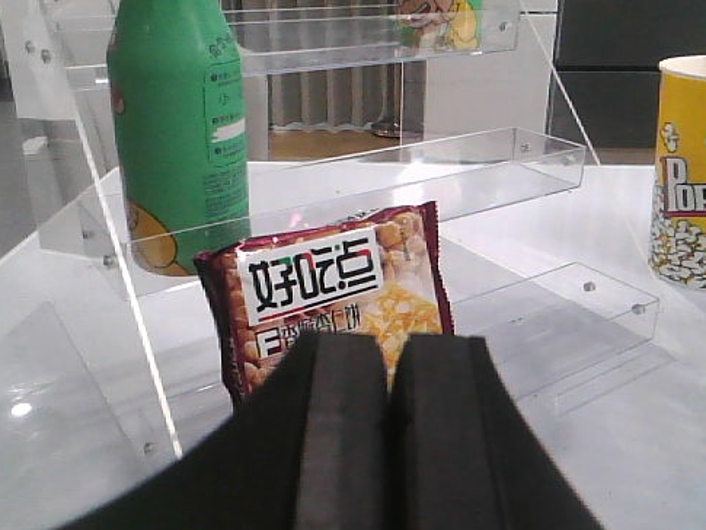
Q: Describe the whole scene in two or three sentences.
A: A clear plastic display rack stands on a white surface, holding a green bottle and a snack packet with Chinese lettering. A yellow popcorn-themed tub is at the right, and part of another colourful package shows on the upper shelf. Dark gripper fingers reach in from the bottom of the view.
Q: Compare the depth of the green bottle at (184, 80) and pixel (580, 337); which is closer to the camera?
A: the green bottle at (184, 80)
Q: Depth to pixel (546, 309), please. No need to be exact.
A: 56 centimeters
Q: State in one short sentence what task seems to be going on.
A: A gripper seems to be picking up or placing a snack packet on a clear shelf.
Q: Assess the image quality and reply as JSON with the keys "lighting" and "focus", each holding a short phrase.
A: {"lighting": "bright, with some reflections on the clear plastic", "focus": "slightly soft, but the large print is readable"}
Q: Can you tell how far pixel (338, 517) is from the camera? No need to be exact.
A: 7 centimeters
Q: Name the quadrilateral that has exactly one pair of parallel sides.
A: A trapezoid (or trapezium)
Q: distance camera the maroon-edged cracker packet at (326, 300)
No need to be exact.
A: 37 centimeters
